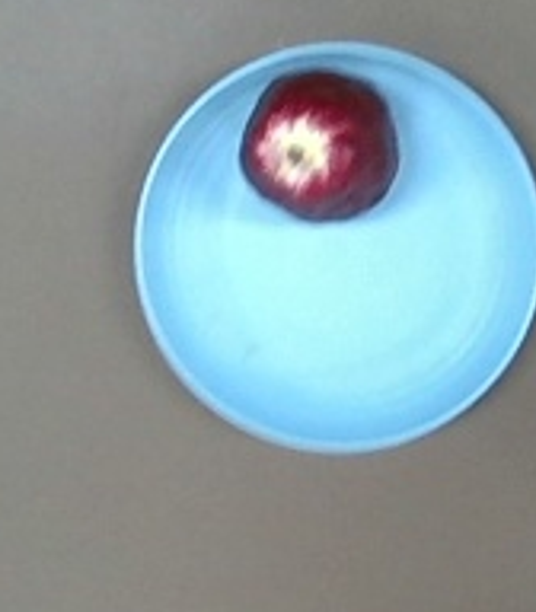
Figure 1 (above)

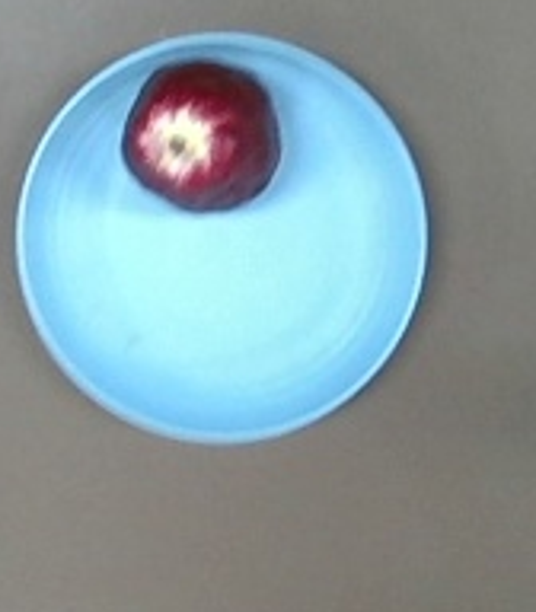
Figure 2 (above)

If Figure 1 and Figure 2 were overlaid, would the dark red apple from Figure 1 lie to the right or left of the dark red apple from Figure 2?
right
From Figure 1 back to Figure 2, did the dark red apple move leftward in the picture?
yes
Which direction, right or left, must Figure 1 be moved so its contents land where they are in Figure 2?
left
